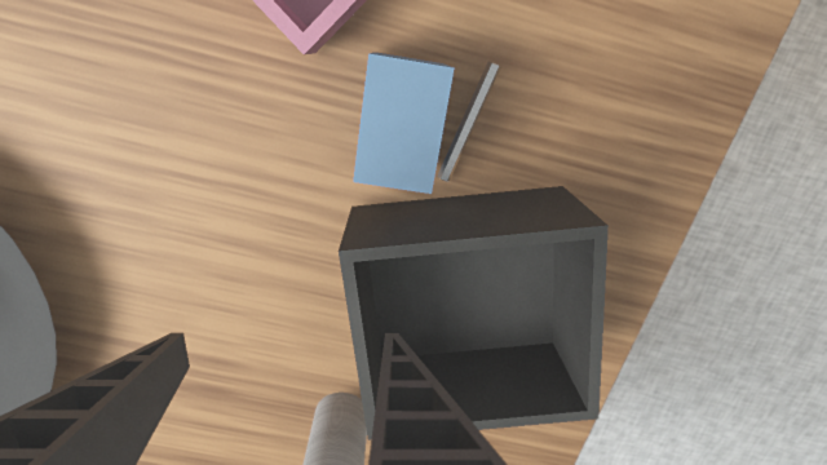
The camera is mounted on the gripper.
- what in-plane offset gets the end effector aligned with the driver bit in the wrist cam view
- right 66 mm and up 55 mm
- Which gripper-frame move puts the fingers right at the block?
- right 35 mm, up 60 mm and forward 68 mm
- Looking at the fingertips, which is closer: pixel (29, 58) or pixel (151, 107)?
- pixel (151, 107)
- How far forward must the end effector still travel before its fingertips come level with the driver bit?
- 110 mm
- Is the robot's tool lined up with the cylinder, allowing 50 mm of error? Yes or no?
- no
